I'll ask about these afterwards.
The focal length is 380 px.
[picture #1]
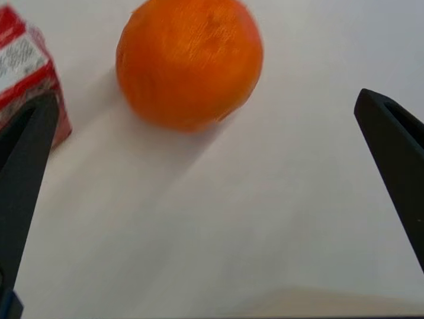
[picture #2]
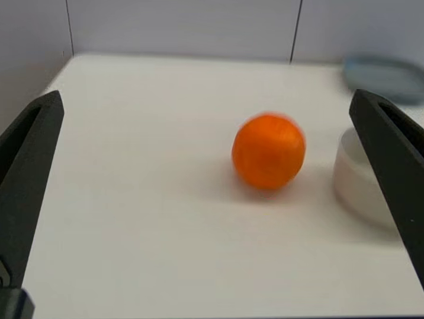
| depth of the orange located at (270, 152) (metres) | 0.370 |
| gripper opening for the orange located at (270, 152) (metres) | 0.072 |
